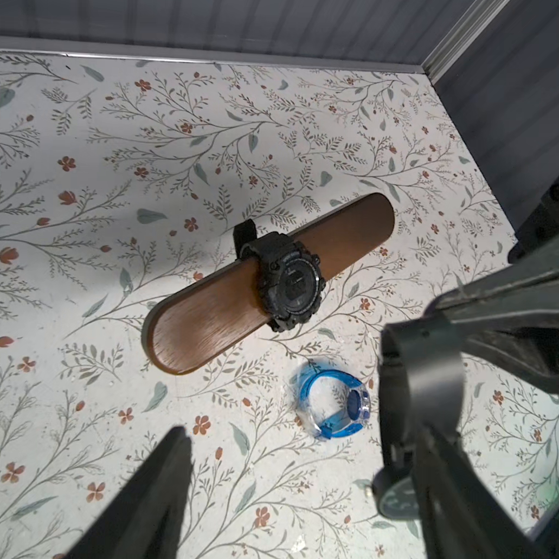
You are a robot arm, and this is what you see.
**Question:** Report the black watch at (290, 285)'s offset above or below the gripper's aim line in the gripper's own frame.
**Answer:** down by 58 mm

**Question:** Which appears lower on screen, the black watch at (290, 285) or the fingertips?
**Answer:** the fingertips

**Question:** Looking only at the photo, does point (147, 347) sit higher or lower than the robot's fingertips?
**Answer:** higher

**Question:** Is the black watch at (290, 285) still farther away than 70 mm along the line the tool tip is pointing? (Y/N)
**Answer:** Y

